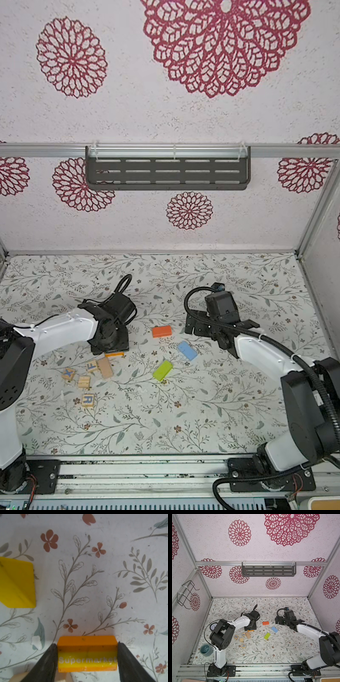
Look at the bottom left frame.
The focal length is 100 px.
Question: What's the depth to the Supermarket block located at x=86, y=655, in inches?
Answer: 3.6 inches

